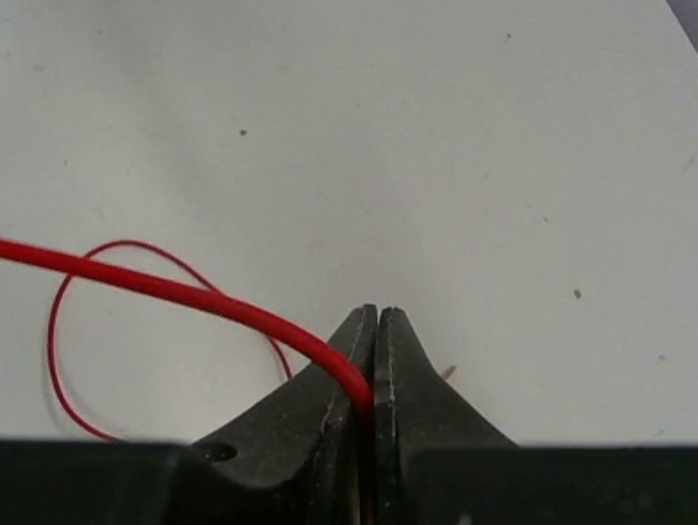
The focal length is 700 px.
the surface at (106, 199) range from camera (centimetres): 43
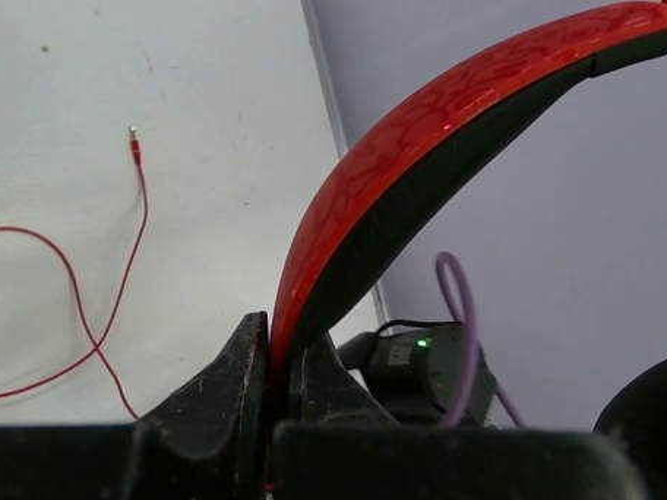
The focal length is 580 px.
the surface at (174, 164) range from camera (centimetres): 62
